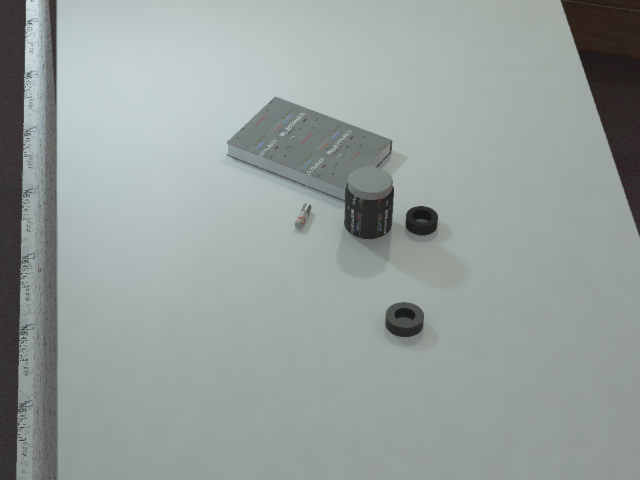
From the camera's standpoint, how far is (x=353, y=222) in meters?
3.299

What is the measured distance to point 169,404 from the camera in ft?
9.899

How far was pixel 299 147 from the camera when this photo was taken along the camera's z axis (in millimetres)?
3453

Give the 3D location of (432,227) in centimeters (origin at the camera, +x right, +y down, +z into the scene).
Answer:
(17.9, -2.0, 332.6)

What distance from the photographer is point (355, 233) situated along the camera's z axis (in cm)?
331.0

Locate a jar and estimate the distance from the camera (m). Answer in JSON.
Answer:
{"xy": [369, 203], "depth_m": 3.265}

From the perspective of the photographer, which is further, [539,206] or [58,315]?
[539,206]

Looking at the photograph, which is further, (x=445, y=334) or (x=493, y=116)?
(x=493, y=116)

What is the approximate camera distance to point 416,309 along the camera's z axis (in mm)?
3163

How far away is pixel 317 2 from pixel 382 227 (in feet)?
2.247

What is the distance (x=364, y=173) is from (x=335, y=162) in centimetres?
14.1

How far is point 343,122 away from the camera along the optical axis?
11.515ft

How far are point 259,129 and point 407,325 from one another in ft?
1.726

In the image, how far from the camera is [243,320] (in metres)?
3.161

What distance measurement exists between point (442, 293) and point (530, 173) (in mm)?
346

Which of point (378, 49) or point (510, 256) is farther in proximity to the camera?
point (378, 49)

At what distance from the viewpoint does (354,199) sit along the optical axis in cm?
327.1

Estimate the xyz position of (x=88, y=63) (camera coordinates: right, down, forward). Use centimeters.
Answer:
(-40.6, -31.0, 366.6)
